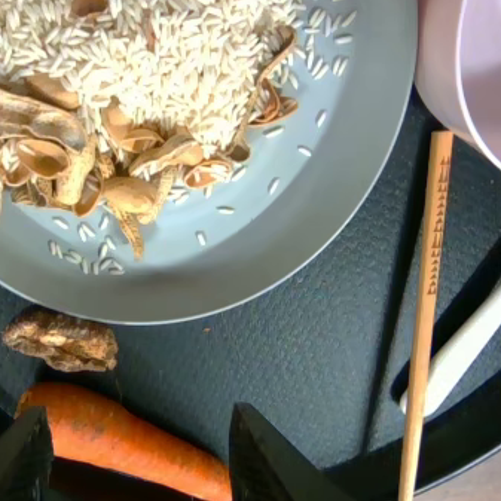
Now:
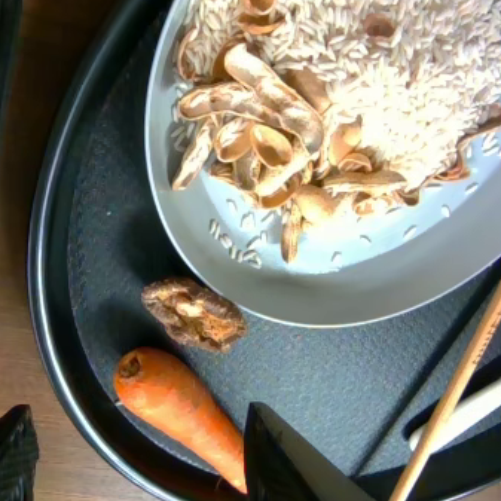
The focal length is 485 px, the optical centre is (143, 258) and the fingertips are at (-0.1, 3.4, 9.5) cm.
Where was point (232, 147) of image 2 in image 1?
[21, 169]
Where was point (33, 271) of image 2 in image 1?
out of view
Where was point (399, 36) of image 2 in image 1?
[118, 4]
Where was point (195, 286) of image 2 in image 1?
[45, 317]
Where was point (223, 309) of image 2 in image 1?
[85, 331]
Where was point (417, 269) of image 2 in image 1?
[304, 217]
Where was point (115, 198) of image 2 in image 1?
out of view
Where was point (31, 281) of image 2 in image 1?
out of view
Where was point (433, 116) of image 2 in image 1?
[202, 66]
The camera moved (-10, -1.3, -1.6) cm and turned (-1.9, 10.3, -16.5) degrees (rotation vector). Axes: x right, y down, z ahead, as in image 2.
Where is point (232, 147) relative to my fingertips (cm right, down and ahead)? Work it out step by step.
In image 1: (21, 169)
Lens distortion: small
With the camera's turn undone = (21, 169) rotated by (1.9, -10.3, 16.5) degrees = (-42, 100)
Parallax in x = -42 - 232 = -274 px
Pixels from centre = -42 - 143 = -185 px
Depth = (focal length · move right - pixels from centre · move ahead) / parallax = (485 · (-10) - (-185) · (-1.6)) / (-274) = (-4850 - 296) / (-274) = -5146 / (-274) = 18.8 cm
Right of the camera = (x - centre x) · depth / focal length = (232 - 143) · 18.8 / 485 = 3.4 cm
Down from the camera = (y - centre y) · depth / focal length = (147 - 258) · 18.8 / 485 = -4.3 cm
Offset = (right, down, depth) - fingertips = (3.4, -4.3, 18.8) - (-0.1, 3.4, 9.5) = (3.5, -7.7, 9.3) cm
If I closed now, would that point be between the fingertips? no
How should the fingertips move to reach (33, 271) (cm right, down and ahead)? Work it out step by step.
In image 1: out of view, so can't triangulate
Estimated depth ≈ 19.2 cm
Right of the camera = (x - centre x) · depth / focal length = (33 - 143) · 19.2 / 485 = -4.4 cm
Down from the camera = (y - centre y) · depth / focal length = (271 - 258) · 19.2 / 485 = 0.5 cm
Offset = (right, down, depth) - fingertips = (-4.4, 0.5, 19.2) - (-0.1, 3.4, 9.5) = (-4.3, -2.9, 9.7) cm
If I closed now, would that point be between the fingertips? no
